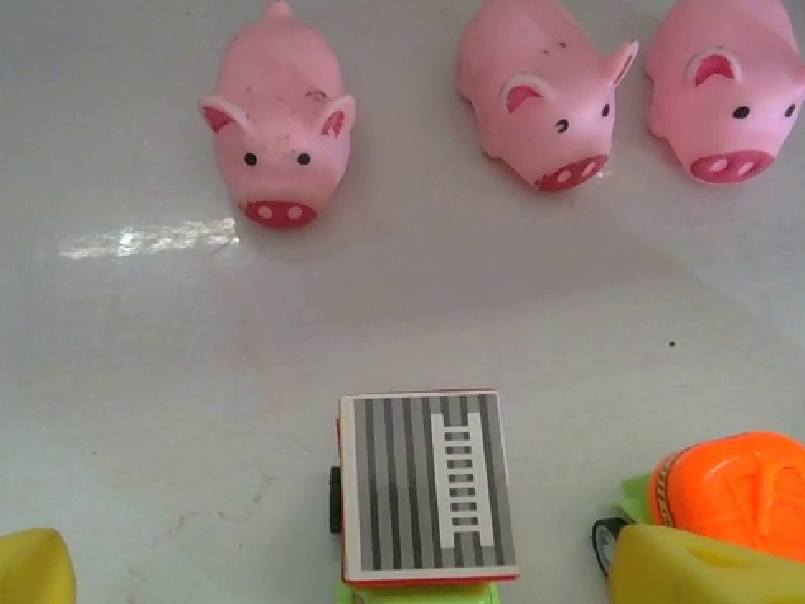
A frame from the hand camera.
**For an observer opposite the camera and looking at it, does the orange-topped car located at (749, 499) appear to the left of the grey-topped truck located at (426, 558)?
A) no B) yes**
B)

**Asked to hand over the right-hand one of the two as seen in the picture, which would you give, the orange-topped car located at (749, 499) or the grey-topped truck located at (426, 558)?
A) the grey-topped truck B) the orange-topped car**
B)

